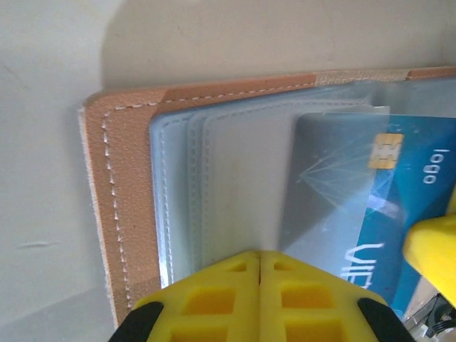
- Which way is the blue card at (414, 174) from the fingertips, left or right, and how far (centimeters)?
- Right: 4.6 cm.
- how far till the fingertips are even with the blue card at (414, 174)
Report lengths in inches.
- Roughly 0.5 in.
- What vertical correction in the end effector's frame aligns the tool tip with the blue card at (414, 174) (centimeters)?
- Up: 2.5 cm.
